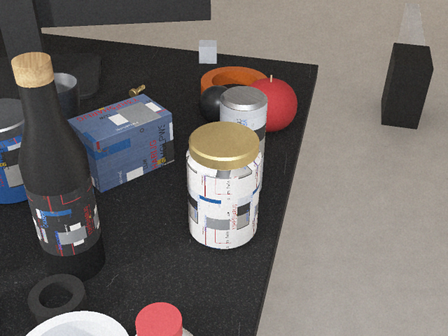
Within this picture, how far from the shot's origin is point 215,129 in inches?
20.85

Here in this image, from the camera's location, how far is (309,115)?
2.44 metres

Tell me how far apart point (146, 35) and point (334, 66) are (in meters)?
1.19

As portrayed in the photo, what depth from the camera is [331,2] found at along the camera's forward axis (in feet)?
12.37

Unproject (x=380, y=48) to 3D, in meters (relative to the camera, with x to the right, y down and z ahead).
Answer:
(0.946, -0.722, 3.095)

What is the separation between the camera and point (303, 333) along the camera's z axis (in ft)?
4.77

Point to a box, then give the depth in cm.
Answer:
(125,140), 62.3 cm

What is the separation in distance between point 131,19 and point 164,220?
15.80 inches

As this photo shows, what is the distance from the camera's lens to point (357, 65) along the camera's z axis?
289.9 cm

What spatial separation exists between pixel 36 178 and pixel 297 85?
1.796 feet

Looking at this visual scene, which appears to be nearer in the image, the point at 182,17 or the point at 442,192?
the point at 182,17

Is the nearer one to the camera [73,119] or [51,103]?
[51,103]

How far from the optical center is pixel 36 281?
52.3 centimetres

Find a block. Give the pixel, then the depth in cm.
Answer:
(208, 52), 93.3 cm

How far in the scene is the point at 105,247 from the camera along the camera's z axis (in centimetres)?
56.2

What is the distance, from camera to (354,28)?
335.9 centimetres

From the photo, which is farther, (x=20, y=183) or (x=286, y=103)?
(x=286, y=103)

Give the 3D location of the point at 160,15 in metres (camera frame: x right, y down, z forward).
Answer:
(-0.105, -0.253, 0.847)

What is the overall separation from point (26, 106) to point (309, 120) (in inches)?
81.53
